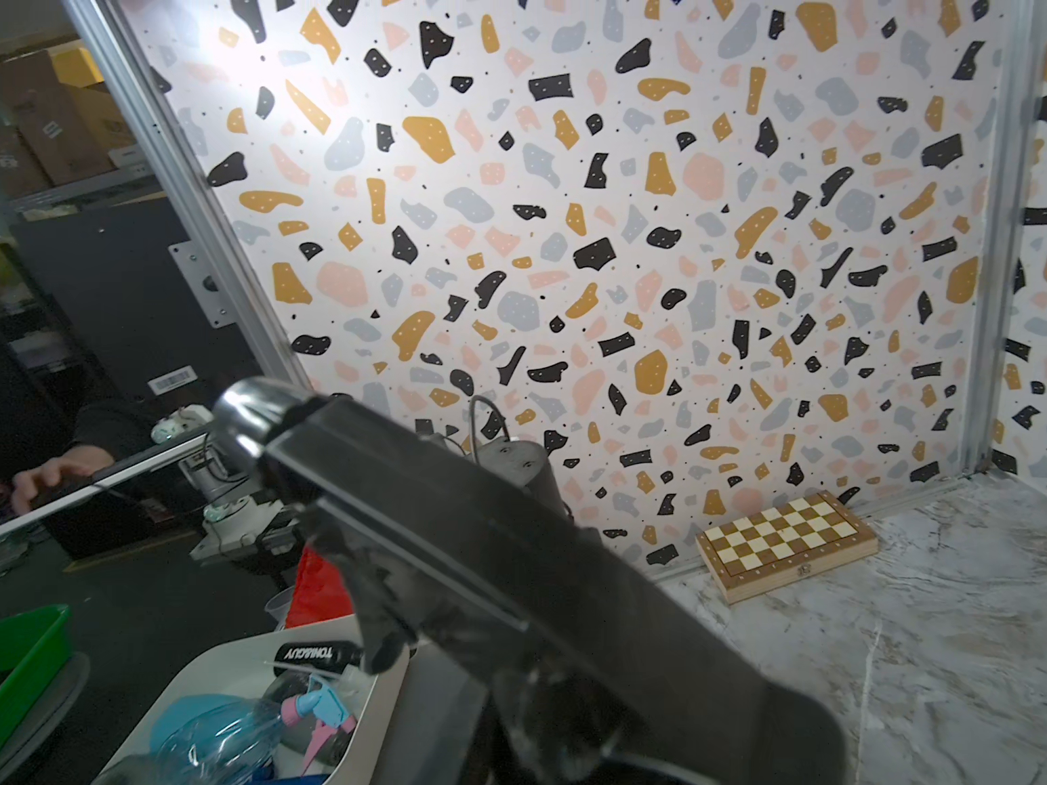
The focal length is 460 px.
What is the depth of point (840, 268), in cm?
68.0
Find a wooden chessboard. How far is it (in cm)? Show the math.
Position in the image: (777, 546)
Endpoints: (709, 570), (857, 518)
Size in the image = sqrt((857 - 709)^2 + (570 - 518)^2) = 157 px
Actual size: about 24.6 cm
Depth = focal length * actual size / size in the image = 460 * 24.6 / 157 = 72.1 cm
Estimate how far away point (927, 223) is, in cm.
66.7
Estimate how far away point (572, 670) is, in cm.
6.8
